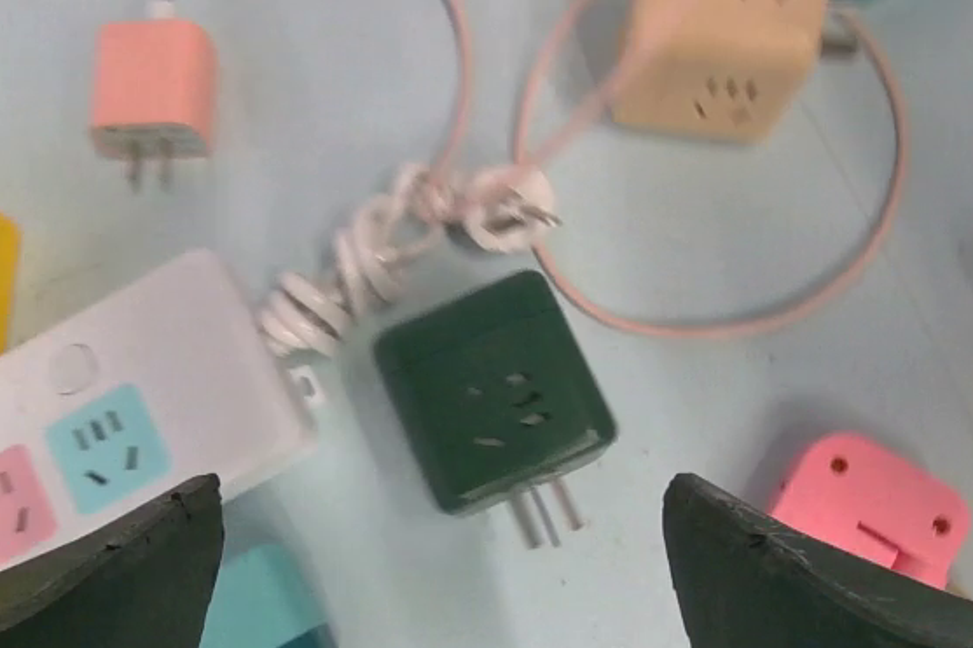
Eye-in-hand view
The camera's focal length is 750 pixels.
[request] If this image were projected onto a thin translucent screen, which side of the beige cube socket would the white power strip seem to be on, right or left, to someone standing behind the screen?
[reply] Right.
[request] If the white power strip is dragged toward the beige cube socket, which side of the white power strip trails, left or right?
[reply] Left.
